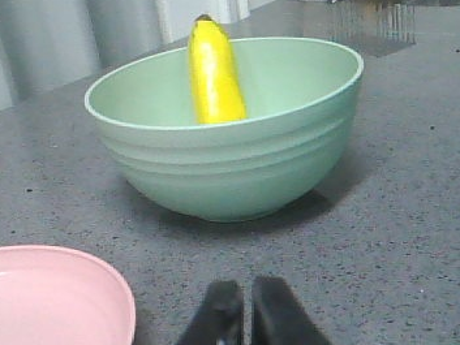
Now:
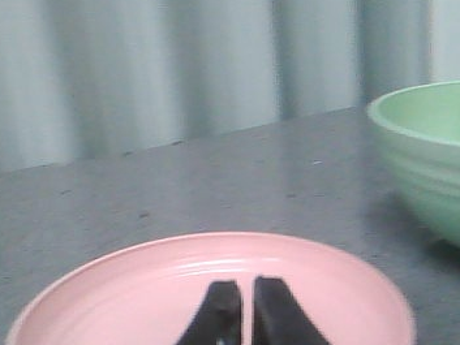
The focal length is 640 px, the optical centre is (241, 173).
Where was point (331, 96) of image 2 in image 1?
[67, 68]
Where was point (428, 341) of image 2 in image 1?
[160, 313]
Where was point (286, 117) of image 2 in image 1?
[21, 99]
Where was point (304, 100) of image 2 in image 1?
[37, 78]
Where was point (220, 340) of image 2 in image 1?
on the gripper
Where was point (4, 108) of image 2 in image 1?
out of view
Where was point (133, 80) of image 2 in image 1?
out of view
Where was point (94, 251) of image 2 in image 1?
out of view
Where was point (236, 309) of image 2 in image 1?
on the gripper
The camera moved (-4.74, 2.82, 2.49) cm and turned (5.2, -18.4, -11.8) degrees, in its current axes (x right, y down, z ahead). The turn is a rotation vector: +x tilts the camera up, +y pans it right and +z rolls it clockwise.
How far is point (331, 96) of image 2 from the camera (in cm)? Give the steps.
Match in image 1: (67, 68)
Lens distortion: small
Without the rotation = (67, 68) rotated by (-5.2, 18.4, 11.8) degrees = (294, 118)
Parallax in x = 294 − 331 = -37 px
Pixels from centre = 294 − 241 = 53 px
Depth = (focal length × move right − pixels from centre × move ahead) ÷ parallax = (640 × (-4.74) − 53 × 2.49) ÷ (-37) = (-3033.6 − 131.97) ÷ (-37) = -3165.57 ÷ (-37) = 85.6 cm
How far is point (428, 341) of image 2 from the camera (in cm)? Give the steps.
Match in image 1: (160, 313)
Lens distortion: small
Without the rotation = (160, 313) rotated by (-5.2, 18.4, 11.8) degrees = (333, 377)
Parallax in x = 333 − 428 = -95 px
Pixels from centre = 333 − 241 = 92 px
Depth = (focal length × move right − pixels from centre × move ahead) ÷ parallax = (640 × (-4.74) − 92 × 2.49) ÷ (-95) = (-3033.6 − 229.08) ÷ (-95) = -3262.68 ÷ (-95) = 34.3 cm
